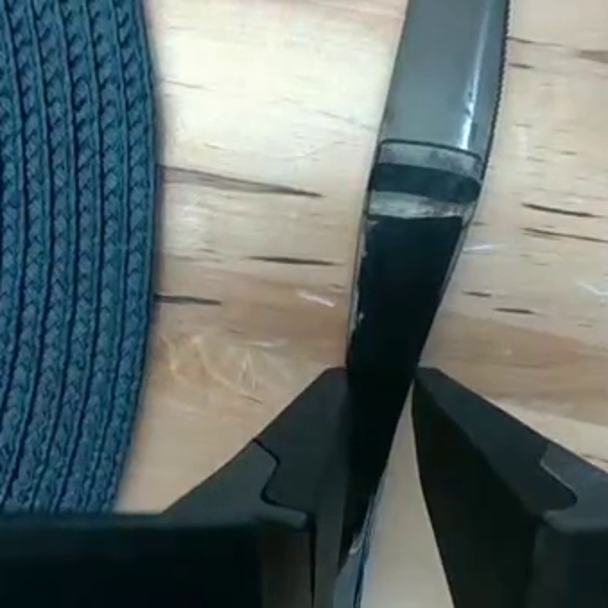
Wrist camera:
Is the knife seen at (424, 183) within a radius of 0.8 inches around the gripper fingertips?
nope

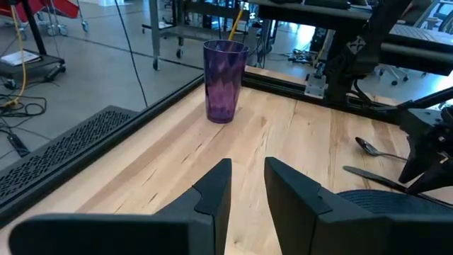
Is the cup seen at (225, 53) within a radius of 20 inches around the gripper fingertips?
yep

